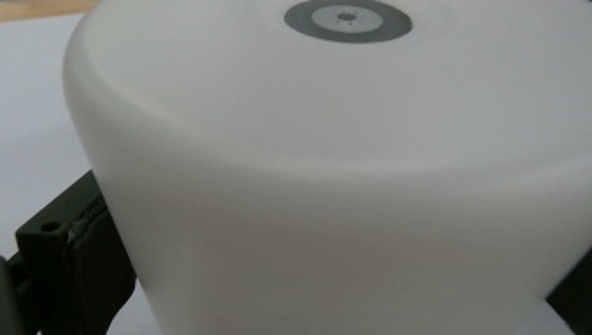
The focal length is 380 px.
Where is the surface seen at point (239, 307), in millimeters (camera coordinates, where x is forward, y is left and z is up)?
(62, 9, -23)

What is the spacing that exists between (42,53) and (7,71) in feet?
0.12

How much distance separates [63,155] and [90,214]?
0.564 ft

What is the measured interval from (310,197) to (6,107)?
266 mm

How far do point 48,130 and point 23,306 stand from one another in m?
0.20

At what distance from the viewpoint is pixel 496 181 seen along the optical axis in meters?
0.05

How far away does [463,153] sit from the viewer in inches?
1.96

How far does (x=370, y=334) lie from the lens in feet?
0.20

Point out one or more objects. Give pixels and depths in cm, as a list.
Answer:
- cylinder [365,169]: 4.7 cm

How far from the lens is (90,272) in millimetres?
70

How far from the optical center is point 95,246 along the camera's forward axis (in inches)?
2.78

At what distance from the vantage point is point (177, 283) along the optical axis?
66mm

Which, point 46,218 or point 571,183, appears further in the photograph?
point 46,218

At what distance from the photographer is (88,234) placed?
6.8cm

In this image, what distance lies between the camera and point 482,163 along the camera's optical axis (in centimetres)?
4.9

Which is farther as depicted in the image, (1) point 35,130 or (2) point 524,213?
(1) point 35,130

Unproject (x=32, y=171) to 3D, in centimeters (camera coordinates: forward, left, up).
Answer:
(19.9, 14.4, -0.2)

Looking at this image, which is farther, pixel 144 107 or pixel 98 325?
pixel 98 325
